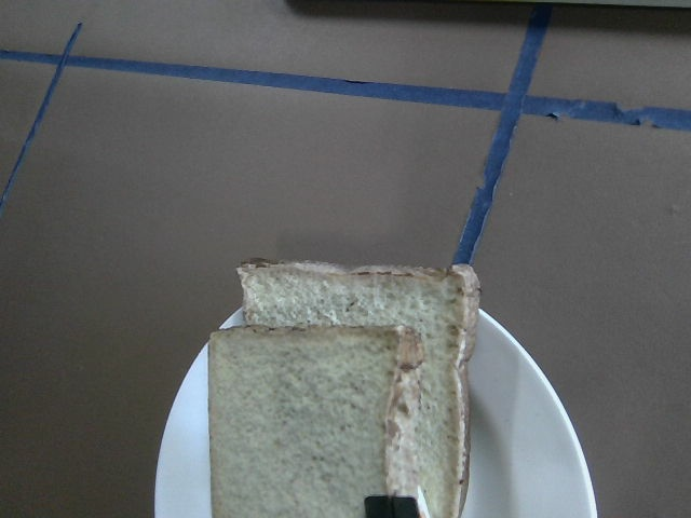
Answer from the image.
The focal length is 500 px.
Input: Camera-to-point at (x=387, y=141) range?
(a) 42cm (b) 27cm (c) 18cm
Output: (b) 27cm
Input: What's nearer the camera in this picture, the point at (x=106, y=141) or the point at (x=478, y=476)?
(a) the point at (x=478, y=476) (b) the point at (x=106, y=141)
Output: (a) the point at (x=478, y=476)
Input: Find the distance between the point at (x=474, y=348) and the point at (x=599, y=24).
(a) 17cm (b) 30cm
Output: (a) 17cm
Input: How long would a straight line from the point at (x=387, y=141) to the point at (x=478, y=476) be?
(a) 17cm (b) 32cm
Output: (a) 17cm
Input: Along the camera's viewing axis, how much farther is the point at (x=419, y=246) than the point at (x=225, y=353)?
(a) 7cm (b) 5cm
Output: (b) 5cm
Input: Estimate the true distance between the point at (x=419, y=246) and the point at (x=225, y=353).
(a) 11cm (b) 5cm
Output: (a) 11cm
Input: How far is the point at (x=599, y=24) from me, looking through this camera?
(a) 24cm (b) 17cm
Output: (a) 24cm
